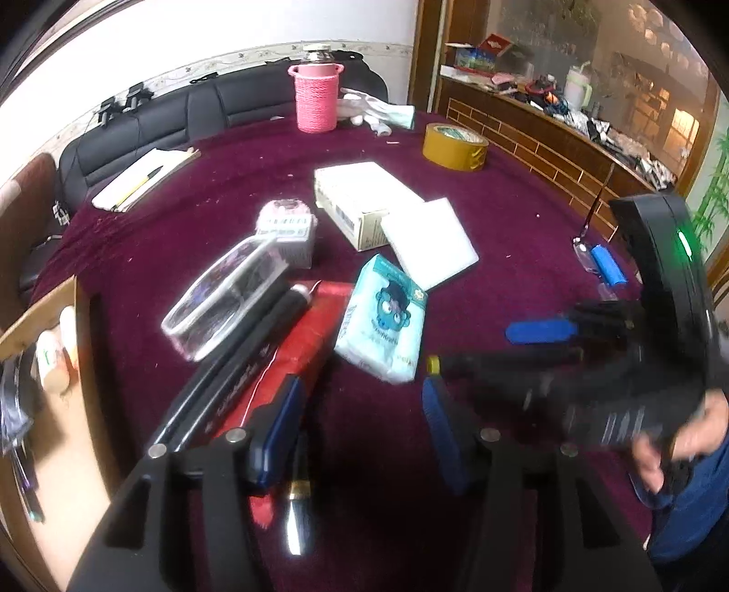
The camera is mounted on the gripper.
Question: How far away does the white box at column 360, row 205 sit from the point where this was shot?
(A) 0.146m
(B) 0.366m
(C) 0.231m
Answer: C

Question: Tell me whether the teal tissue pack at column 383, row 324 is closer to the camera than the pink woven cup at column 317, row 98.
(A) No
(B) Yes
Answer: B

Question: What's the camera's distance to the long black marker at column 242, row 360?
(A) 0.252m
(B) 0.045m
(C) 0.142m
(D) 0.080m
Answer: C

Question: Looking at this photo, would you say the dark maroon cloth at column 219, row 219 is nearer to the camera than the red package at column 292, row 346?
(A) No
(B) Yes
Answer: A

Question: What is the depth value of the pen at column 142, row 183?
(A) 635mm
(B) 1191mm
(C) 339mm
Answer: C

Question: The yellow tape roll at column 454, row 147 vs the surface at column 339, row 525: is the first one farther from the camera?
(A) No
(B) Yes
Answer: B

